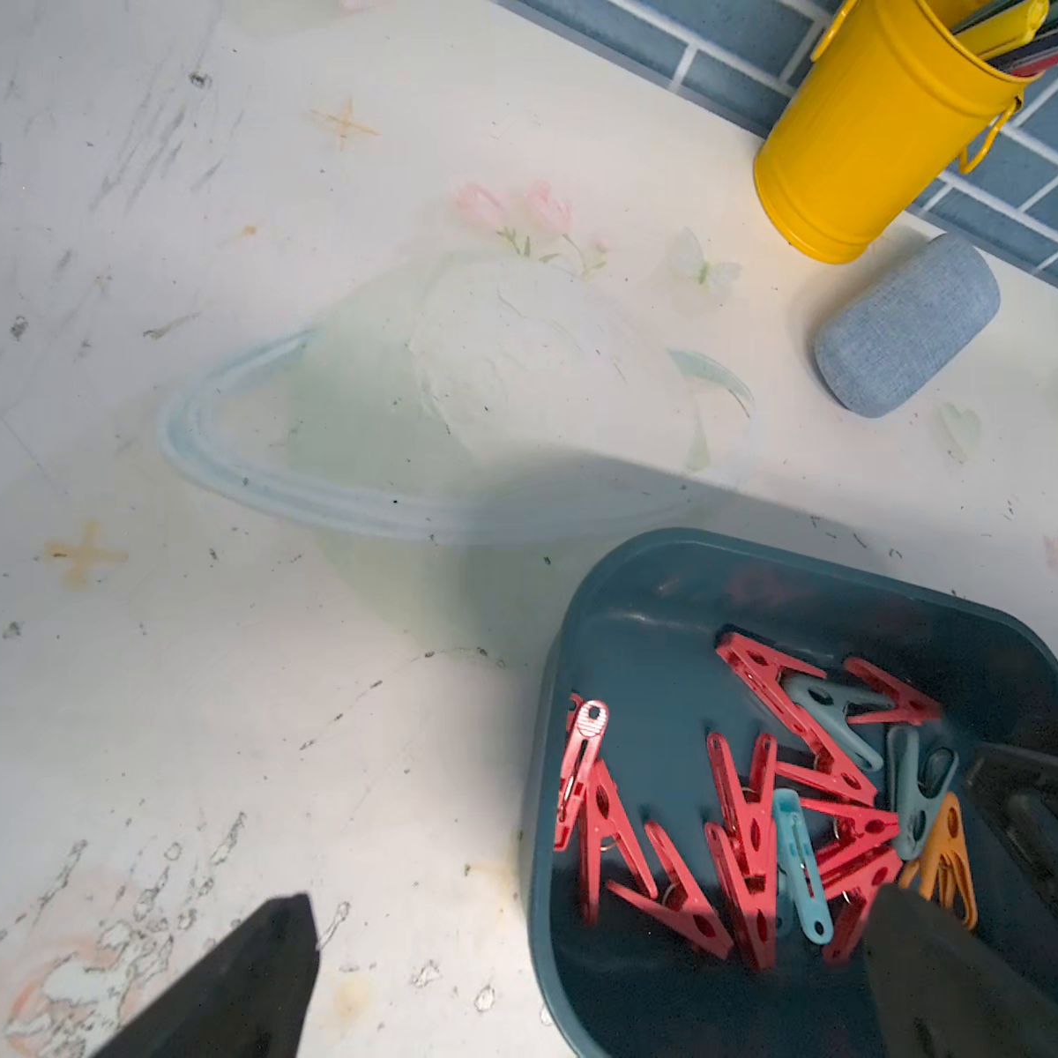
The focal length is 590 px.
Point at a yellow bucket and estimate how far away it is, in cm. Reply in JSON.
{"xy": [899, 97], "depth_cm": 28.6}
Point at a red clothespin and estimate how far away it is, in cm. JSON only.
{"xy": [681, 909], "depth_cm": 23.6}
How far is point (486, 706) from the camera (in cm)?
24.2
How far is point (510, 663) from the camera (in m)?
0.250
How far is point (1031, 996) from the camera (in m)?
0.068
